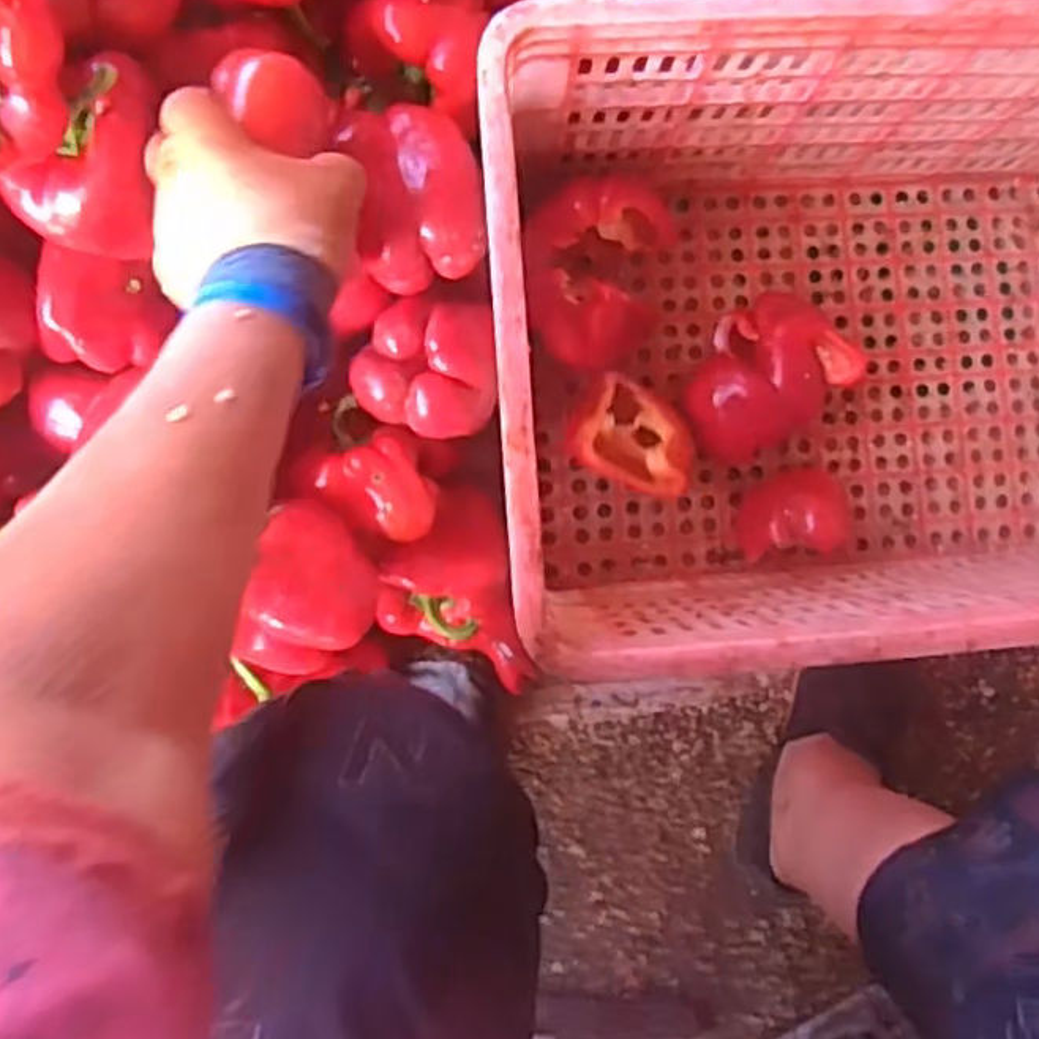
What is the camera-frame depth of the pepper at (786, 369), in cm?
75.7
